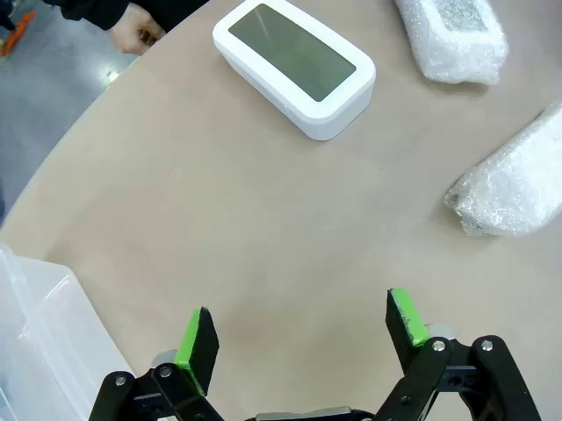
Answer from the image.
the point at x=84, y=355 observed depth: 21 centimetres.
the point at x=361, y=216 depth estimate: 24 centimetres.
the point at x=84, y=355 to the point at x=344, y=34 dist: 37 centimetres.
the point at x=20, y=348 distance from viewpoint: 29 centimetres.
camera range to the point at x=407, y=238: 23 centimetres.
